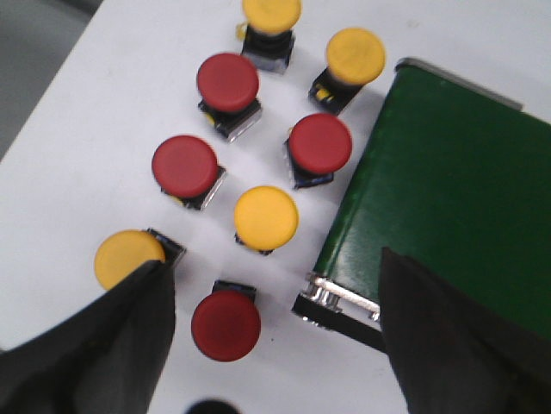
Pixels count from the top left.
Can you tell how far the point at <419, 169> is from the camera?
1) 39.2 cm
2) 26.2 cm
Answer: 2)
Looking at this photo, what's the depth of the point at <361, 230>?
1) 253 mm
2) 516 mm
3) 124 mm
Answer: 1)
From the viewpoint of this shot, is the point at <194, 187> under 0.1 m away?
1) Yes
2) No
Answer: 2)
